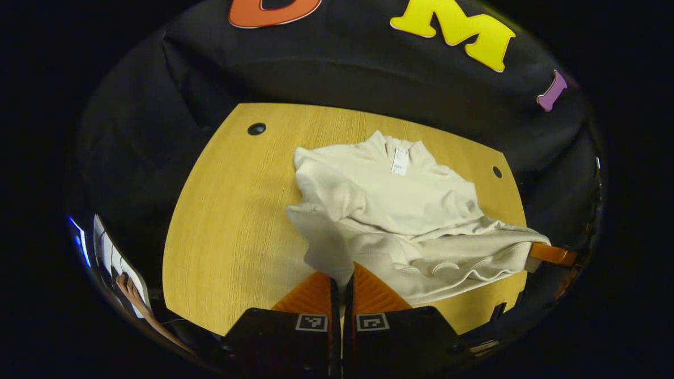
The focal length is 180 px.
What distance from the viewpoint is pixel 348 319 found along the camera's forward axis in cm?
6.9

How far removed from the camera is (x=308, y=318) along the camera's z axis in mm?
64

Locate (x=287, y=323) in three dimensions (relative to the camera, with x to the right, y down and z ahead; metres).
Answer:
(-0.023, 0.067, 0.057)

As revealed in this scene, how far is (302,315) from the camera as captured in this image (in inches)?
2.58

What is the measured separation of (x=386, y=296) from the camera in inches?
3.44

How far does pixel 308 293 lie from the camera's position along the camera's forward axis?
9.4cm

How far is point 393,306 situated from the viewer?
3.04 inches

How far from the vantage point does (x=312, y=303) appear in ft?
0.272

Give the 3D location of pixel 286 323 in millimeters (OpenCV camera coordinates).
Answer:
(-23, 68, 57)

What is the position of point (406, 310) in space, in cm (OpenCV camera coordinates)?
(3.4, 6.8, 6.6)

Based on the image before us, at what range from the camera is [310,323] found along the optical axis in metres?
0.060

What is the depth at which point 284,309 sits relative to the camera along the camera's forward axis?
7.5 cm
